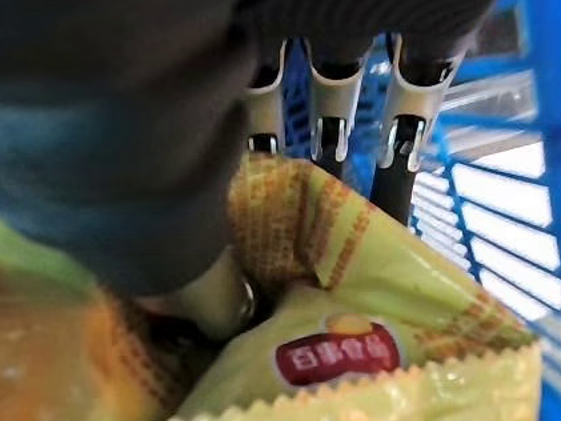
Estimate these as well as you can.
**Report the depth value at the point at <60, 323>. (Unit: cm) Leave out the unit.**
7

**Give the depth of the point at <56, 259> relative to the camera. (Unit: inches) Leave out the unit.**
3

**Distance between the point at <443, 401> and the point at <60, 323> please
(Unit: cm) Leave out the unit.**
7

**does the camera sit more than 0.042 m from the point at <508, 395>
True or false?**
true

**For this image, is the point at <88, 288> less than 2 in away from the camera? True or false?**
false

